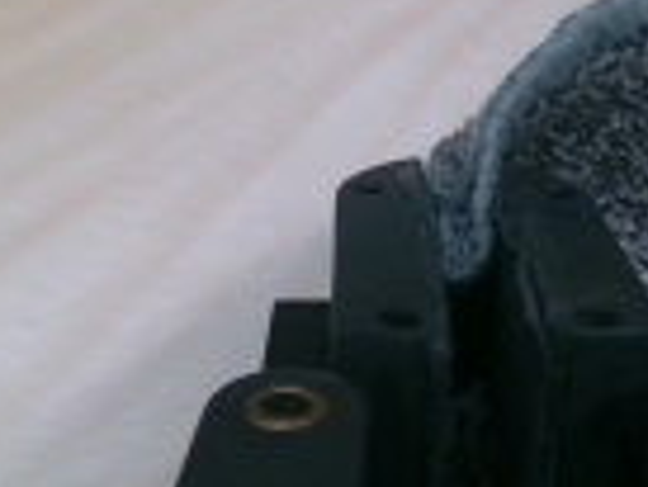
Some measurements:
**Question:** how far away is the surface at (489, 352) from the camera in this shot
**Answer:** About 4.2 inches.

**Question:** depth of the surface at (144, 101)
**Answer:** About 7.2 inches.

**Question:** Tell me the distance from the camera to the surface at (499, 267).
**Answer:** About 4.1 inches.

**Question:** Guess how far the surface at (437, 87) is from the lens.
**Answer:** About 7.2 inches.

**Question:** Could you work out the distance between the surface at (489, 352) and the surface at (26, 30)?
**Answer:** About 4.9 inches.

**Question:** please estimate depth for the surface at (26, 125)
**Answer:** About 7.2 inches.

